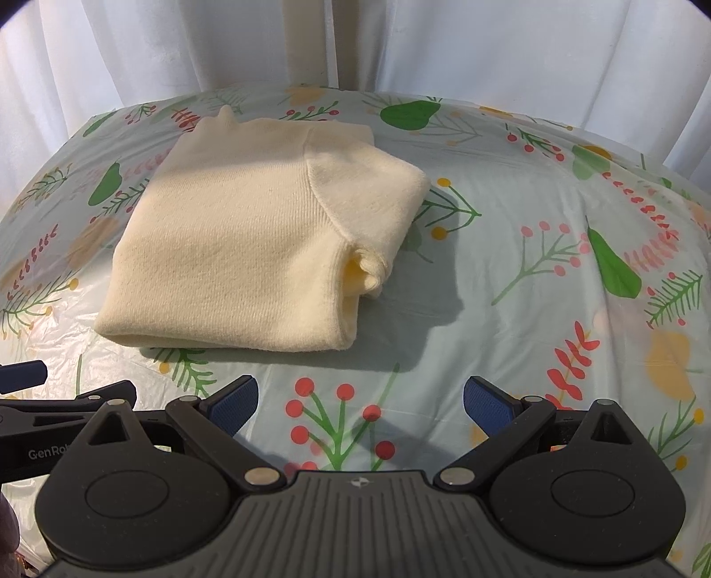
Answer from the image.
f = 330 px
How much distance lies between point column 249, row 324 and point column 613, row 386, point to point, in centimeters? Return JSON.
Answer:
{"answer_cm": 26.2}
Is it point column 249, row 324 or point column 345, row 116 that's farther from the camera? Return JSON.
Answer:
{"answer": "point column 345, row 116"}
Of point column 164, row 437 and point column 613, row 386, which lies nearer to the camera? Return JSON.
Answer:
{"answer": "point column 164, row 437"}
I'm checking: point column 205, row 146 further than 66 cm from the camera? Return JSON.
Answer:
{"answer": false}
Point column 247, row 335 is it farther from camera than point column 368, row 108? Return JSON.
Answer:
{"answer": false}
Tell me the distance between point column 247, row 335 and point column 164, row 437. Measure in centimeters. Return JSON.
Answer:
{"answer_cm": 11.4}
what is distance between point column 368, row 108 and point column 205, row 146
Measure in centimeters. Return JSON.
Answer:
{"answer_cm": 20.0}
